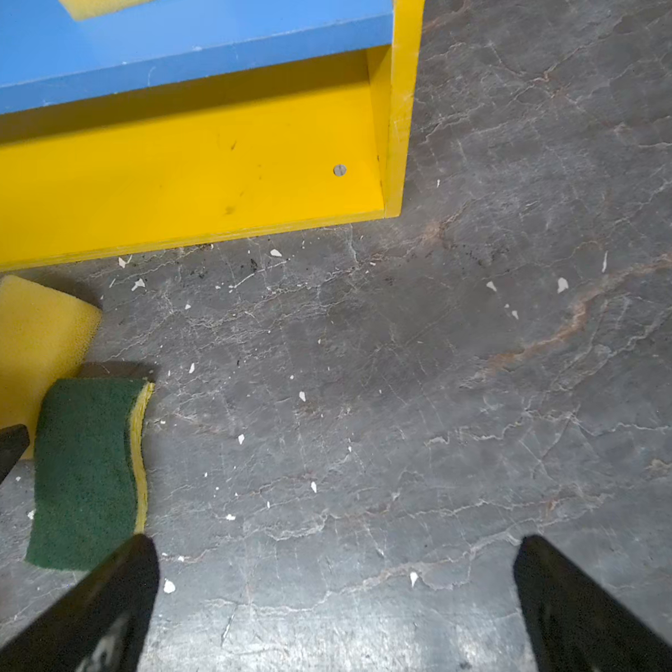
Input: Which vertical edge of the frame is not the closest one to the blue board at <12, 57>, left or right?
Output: right
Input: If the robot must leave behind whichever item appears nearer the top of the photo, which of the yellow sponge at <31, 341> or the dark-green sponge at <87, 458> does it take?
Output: the dark-green sponge
